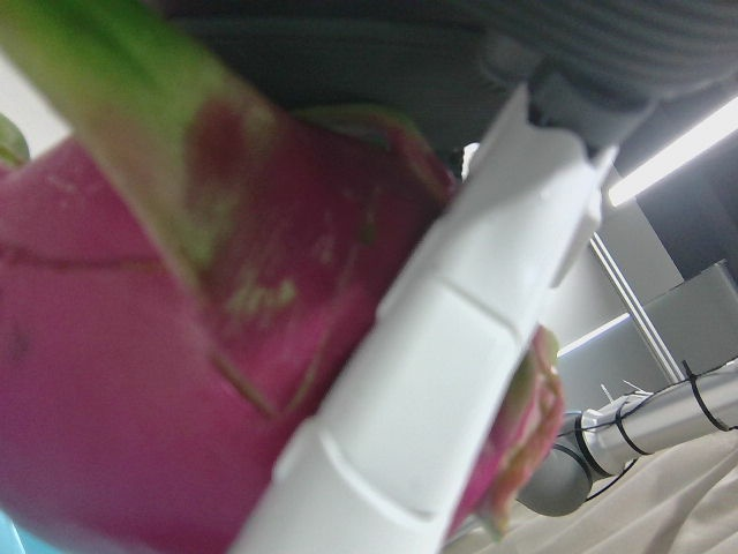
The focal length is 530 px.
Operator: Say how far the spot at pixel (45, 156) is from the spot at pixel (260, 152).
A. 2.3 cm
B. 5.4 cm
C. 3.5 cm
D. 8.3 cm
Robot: C
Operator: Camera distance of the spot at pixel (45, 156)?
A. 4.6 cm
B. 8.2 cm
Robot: B
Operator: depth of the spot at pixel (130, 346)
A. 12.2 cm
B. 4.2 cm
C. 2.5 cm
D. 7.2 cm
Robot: D
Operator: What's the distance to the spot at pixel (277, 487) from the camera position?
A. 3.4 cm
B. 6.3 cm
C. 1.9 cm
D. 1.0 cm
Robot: B
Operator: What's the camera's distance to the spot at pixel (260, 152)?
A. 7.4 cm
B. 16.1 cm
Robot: A
